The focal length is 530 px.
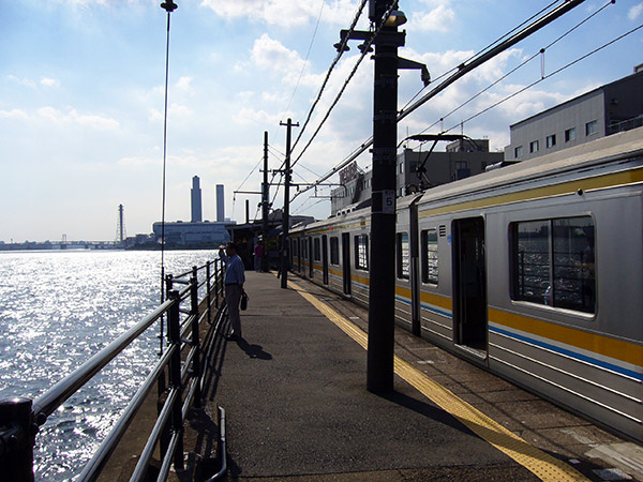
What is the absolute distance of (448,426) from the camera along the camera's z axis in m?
4.63

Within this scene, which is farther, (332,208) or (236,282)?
(332,208)

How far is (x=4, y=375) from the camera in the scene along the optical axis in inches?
623

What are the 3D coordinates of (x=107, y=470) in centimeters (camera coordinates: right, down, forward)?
(-144, 154, 358)

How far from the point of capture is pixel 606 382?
435cm

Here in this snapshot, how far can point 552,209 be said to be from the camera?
4.98 meters

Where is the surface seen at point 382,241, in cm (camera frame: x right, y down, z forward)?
(65, 1, 571)

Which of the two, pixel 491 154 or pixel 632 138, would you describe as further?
pixel 491 154

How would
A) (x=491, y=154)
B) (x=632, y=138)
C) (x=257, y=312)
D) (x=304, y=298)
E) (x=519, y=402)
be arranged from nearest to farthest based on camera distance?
(x=632, y=138)
(x=519, y=402)
(x=257, y=312)
(x=304, y=298)
(x=491, y=154)

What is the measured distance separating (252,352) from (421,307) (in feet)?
9.10

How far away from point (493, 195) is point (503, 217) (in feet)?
1.12

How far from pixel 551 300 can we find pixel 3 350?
69.2 feet

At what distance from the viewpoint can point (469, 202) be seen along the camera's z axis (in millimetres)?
6703

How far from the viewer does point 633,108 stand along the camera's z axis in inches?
1425

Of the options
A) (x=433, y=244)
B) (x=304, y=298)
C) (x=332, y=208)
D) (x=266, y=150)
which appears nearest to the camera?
(x=433, y=244)

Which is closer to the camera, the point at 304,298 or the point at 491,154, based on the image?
the point at 304,298

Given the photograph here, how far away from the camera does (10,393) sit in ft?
43.8

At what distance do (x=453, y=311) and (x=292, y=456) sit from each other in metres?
3.88

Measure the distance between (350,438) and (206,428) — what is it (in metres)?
1.25

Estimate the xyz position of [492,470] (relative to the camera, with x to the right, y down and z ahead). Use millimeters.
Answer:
(1208, 1625, 3771)

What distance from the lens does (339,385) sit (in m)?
6.00

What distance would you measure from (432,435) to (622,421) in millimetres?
1473

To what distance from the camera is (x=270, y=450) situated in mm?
4176
